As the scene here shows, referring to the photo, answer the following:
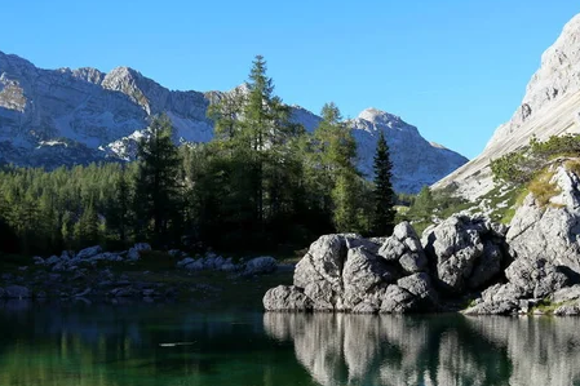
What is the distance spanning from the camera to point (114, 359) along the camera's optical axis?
30.2 m

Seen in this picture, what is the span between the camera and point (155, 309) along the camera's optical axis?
52.1m

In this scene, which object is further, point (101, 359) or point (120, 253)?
point (120, 253)

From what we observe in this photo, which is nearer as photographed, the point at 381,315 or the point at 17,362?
the point at 17,362

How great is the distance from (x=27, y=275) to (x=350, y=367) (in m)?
47.7

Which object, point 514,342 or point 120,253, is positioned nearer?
point 514,342

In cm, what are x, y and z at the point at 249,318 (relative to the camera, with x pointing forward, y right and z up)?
(4631, -269, -841)

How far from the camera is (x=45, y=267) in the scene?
70.3m

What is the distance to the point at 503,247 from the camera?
168 feet

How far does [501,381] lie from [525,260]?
25141 mm

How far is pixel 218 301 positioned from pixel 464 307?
1978cm

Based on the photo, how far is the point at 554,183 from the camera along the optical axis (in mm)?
51226

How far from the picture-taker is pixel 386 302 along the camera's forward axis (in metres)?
48.6

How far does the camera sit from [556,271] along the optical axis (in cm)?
4678

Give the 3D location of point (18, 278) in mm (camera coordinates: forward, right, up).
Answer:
(65565, -25885, -8139)

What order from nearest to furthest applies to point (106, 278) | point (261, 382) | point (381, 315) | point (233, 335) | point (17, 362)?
1. point (261, 382)
2. point (17, 362)
3. point (233, 335)
4. point (381, 315)
5. point (106, 278)

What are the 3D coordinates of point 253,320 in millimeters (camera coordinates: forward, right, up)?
(44907, -2355, -8324)

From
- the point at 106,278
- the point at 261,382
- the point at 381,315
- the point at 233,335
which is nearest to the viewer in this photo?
the point at 261,382

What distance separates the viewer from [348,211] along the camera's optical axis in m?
75.5

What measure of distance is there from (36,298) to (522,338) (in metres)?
42.4

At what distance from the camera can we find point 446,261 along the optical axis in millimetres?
49730

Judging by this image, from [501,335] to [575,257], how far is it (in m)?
14.0

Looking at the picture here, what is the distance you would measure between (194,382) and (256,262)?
135ft
